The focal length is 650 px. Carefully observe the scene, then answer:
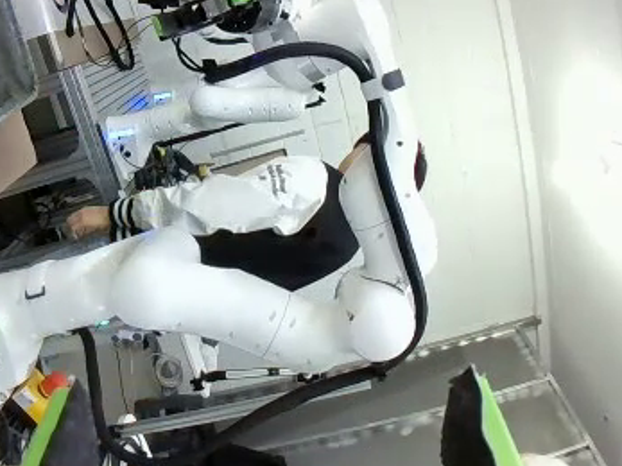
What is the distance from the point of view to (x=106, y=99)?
215.8cm

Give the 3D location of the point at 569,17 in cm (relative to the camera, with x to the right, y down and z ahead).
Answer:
(119.6, -96.6, 269.6)

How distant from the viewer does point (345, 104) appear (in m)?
3.473

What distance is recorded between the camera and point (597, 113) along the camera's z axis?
2.688 metres

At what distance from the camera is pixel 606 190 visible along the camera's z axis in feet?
9.124

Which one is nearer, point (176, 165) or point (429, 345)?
point (176, 165)

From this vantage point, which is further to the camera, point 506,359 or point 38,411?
point 506,359

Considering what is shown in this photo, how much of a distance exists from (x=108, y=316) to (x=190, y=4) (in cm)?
46.6

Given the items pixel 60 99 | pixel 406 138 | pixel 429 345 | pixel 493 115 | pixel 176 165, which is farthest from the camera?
pixel 429 345

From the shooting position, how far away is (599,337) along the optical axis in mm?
3142

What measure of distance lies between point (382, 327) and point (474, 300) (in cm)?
335.1

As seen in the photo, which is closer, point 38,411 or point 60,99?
point 38,411

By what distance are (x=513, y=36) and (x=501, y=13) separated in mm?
149

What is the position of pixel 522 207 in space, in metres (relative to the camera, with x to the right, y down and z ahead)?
(1.321, -0.158, 3.905)

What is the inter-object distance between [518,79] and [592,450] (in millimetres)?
2097

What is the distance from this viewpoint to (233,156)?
3.187 meters

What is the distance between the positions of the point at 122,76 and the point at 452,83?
1.956 metres

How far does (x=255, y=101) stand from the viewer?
2064 mm

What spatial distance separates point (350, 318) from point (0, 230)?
5.607 ft

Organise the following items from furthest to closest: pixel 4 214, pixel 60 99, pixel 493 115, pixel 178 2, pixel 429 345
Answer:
1. pixel 429 345
2. pixel 493 115
3. pixel 4 214
4. pixel 60 99
5. pixel 178 2

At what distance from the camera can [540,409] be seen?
11.525 ft

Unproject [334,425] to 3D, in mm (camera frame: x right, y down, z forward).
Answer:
(153, 1128, 3707)

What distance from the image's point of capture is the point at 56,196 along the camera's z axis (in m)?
2.811
